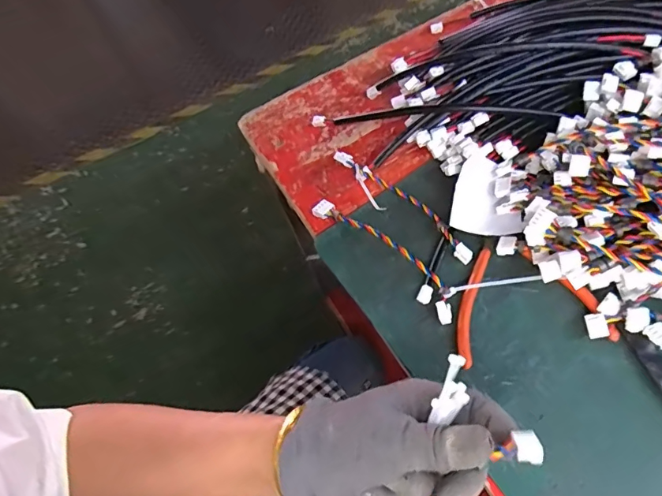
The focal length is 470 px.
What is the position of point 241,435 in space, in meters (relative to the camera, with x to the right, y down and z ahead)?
(-0.057, 0.124, 0.319)

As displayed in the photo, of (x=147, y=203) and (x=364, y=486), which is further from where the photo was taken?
(x=147, y=203)

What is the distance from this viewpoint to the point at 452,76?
44.7 cm

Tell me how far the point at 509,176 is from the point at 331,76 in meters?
0.24

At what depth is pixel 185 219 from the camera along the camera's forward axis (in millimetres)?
1466

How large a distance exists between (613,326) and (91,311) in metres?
1.33

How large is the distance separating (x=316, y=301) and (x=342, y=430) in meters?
0.98

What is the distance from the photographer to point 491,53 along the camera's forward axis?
0.43 metres

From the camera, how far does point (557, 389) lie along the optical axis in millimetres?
329

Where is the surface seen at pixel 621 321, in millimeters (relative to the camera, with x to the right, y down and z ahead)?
(218, 55, 326)

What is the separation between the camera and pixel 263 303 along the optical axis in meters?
1.29

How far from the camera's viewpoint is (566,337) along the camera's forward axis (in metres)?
0.35

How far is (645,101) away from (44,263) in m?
1.52

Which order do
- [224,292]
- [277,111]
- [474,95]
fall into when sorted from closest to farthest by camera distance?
[474,95] < [277,111] < [224,292]

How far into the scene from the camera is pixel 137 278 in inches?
54.07

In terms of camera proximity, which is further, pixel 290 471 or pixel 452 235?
pixel 452 235

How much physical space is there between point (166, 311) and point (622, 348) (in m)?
1.17

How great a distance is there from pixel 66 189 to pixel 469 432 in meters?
1.59

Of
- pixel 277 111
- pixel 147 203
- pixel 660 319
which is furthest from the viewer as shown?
pixel 147 203

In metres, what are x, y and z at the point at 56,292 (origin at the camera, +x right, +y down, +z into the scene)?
(-0.735, 0.121, 1.390)

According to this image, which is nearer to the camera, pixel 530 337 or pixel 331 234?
pixel 530 337

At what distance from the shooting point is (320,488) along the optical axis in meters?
0.29

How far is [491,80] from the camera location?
0.43 m
